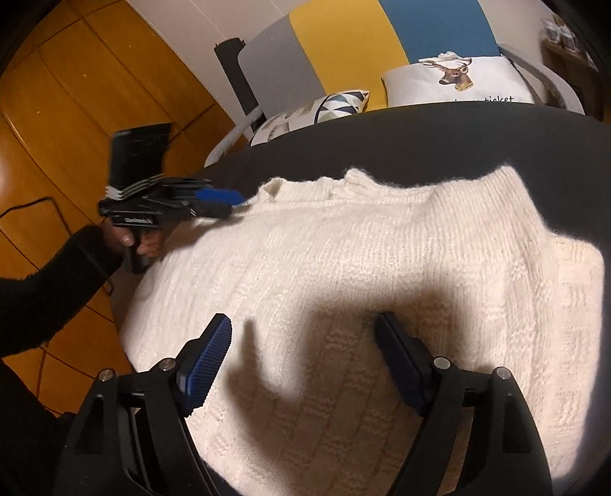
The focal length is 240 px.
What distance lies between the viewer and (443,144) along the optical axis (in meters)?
0.20

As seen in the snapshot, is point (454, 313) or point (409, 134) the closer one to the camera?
point (454, 313)

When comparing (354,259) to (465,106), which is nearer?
(354,259)

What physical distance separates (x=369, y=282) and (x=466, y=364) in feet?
0.23

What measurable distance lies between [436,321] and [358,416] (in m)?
0.06

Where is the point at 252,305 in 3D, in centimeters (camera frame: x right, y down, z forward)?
(-3.3, 3.5, 15.7)

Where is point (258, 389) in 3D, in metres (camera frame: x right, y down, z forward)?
(-0.024, 0.075, 0.115)

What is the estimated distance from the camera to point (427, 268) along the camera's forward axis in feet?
0.36

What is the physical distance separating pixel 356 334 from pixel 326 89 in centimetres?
102.3

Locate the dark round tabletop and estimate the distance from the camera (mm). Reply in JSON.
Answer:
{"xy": [420, 134], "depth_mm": 229}

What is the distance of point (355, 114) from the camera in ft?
1.16

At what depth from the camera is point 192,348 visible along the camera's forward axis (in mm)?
80

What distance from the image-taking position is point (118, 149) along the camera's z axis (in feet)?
0.55

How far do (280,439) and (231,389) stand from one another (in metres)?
0.05

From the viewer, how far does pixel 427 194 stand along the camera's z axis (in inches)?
5.95

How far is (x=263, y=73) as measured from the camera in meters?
0.86

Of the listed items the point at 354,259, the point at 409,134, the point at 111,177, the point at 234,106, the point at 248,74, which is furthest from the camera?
the point at 234,106

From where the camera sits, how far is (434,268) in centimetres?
10.8

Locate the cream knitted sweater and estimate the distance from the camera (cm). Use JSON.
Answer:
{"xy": [382, 275], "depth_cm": 12.3}
